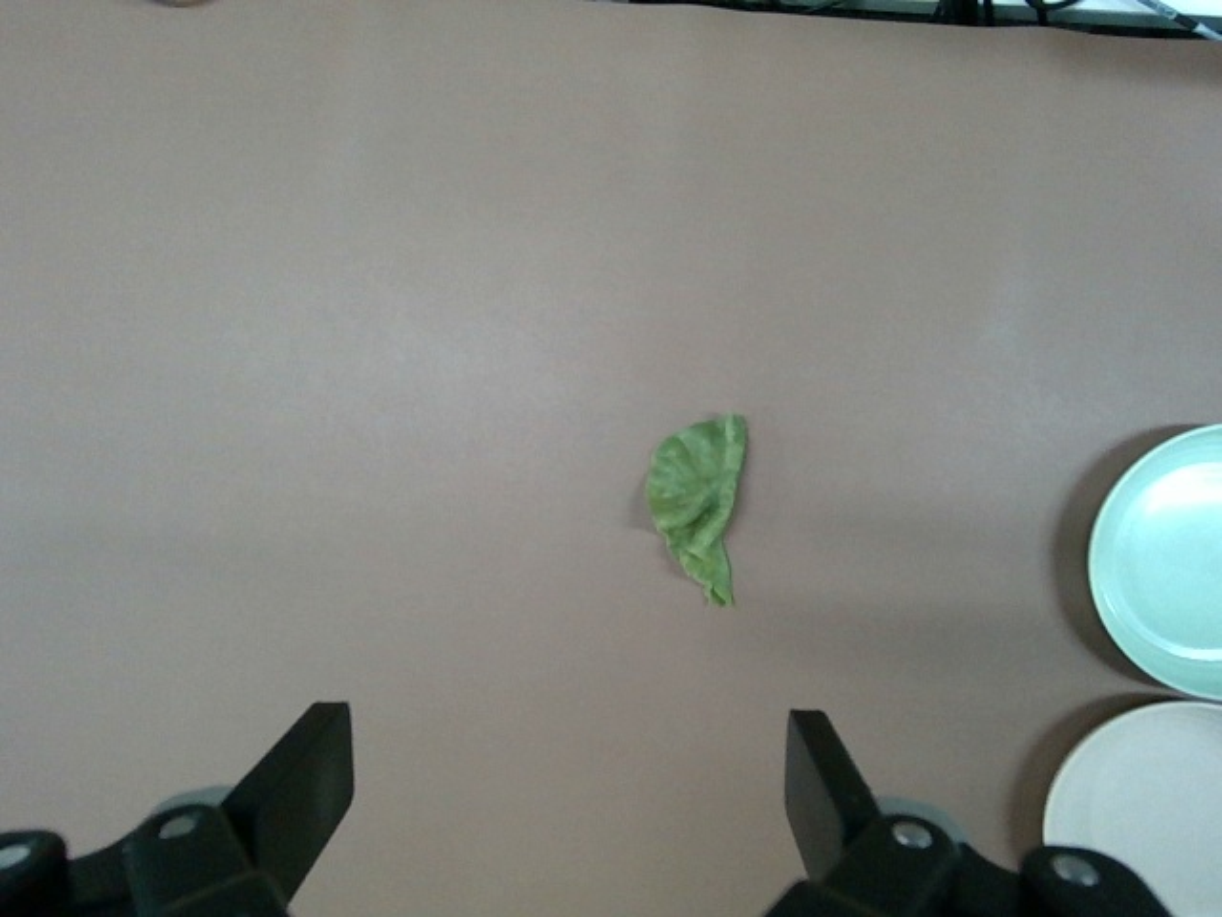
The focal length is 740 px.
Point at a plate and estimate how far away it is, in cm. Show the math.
Location: (1156, 539)
Edge pixels: (1155, 449), (1155, 677)
Apparent size = 677 - 449 = 228 px
True size ~ 16.3 cm
Depth = focal length * true size / apparent size = 740 * 16.3 / 228 = 52.9 cm
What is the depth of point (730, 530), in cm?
57.2
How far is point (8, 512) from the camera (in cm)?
61.2
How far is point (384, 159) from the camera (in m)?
0.58
